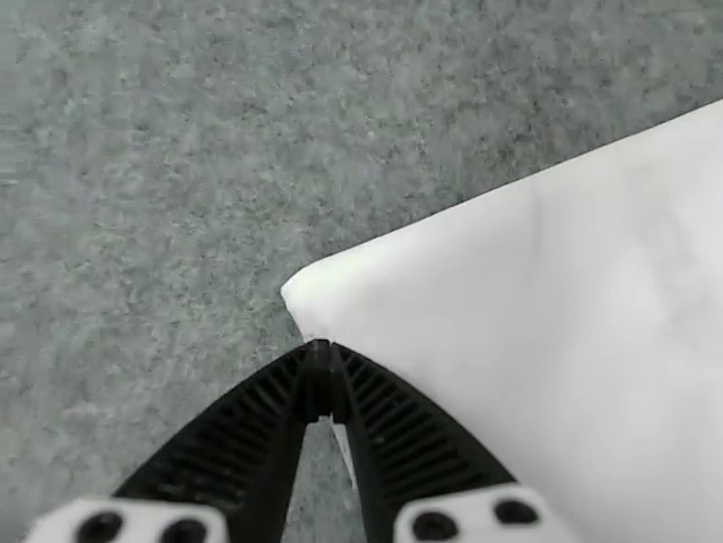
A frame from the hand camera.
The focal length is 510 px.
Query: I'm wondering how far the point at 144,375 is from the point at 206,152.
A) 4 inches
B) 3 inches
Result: B)
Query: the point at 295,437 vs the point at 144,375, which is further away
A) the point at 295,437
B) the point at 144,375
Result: B)
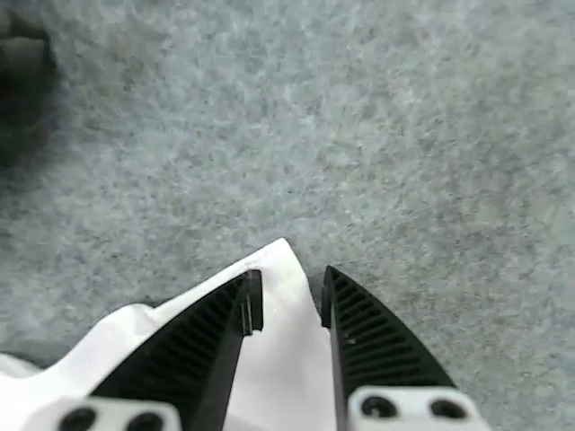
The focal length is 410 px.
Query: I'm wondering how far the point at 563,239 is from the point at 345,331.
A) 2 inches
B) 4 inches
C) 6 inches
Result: B)
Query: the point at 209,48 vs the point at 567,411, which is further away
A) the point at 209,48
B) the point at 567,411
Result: B)
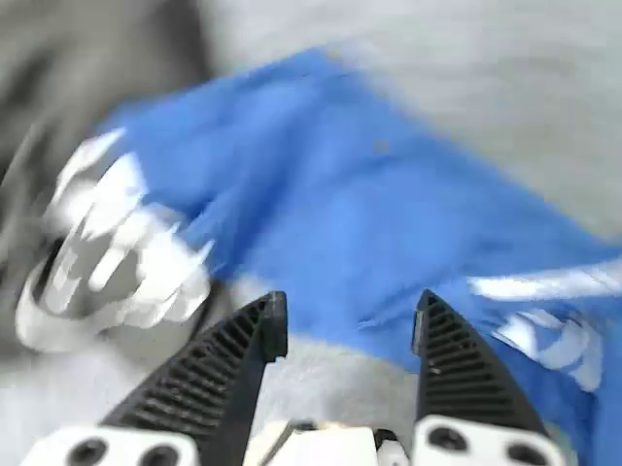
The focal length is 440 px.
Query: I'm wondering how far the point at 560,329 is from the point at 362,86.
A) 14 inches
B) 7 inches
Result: B)
